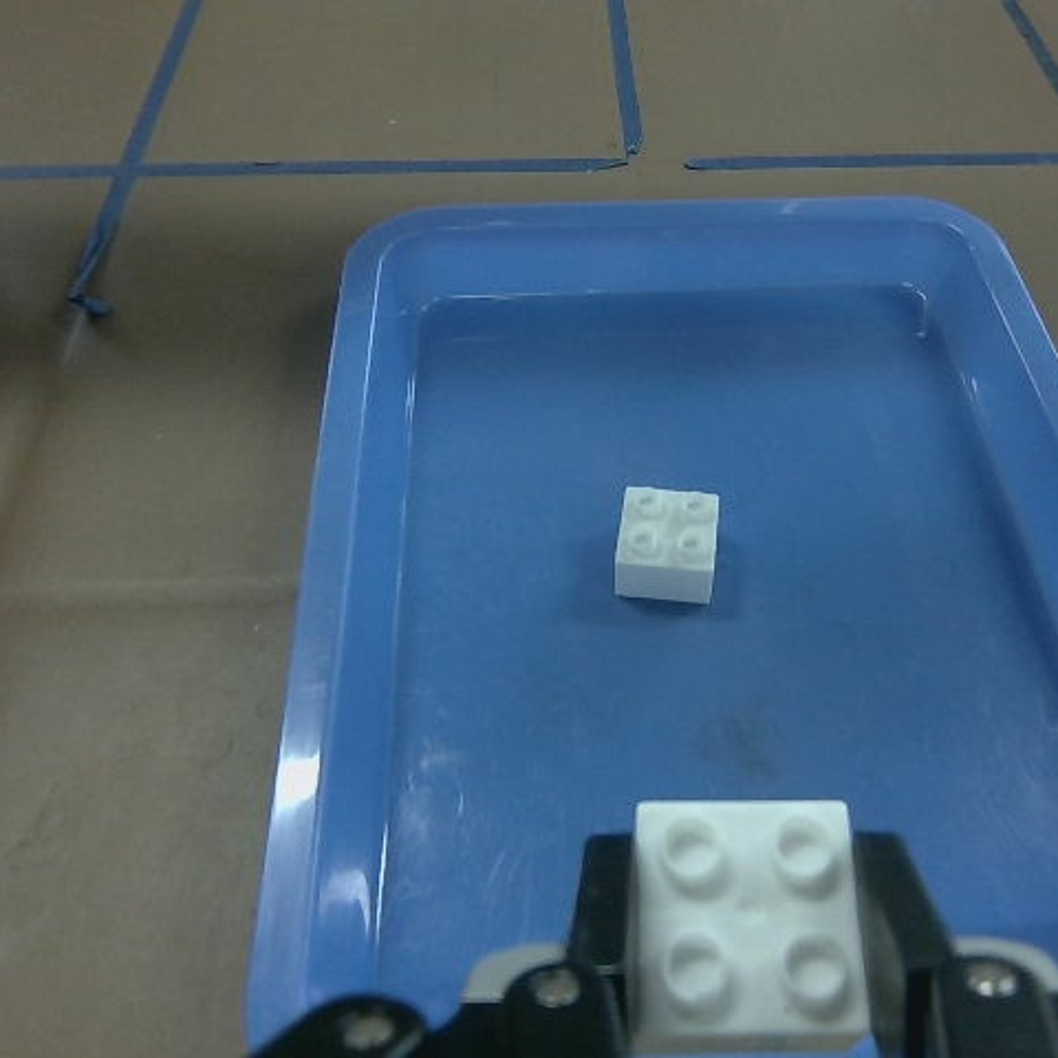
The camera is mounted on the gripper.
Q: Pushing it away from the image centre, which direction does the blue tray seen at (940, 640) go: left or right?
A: right
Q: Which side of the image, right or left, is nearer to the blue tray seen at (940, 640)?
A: right
